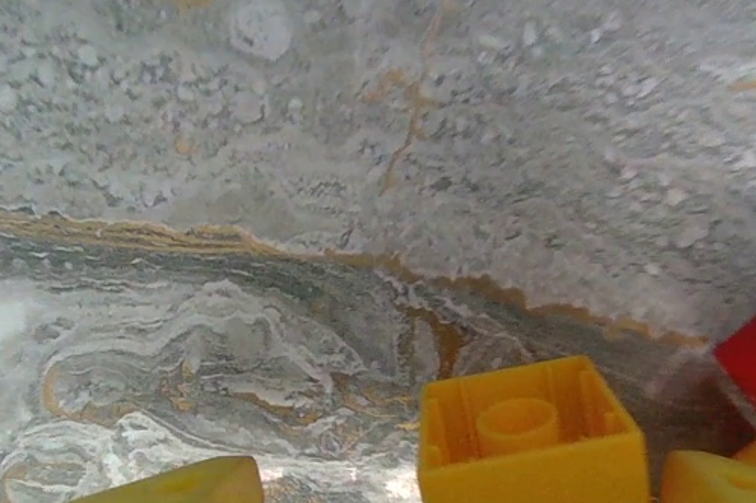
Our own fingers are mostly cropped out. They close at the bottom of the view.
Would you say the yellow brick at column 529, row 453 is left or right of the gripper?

Right

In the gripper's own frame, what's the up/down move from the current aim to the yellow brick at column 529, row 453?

1.2 cm up

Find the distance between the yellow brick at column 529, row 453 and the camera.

8.3 cm

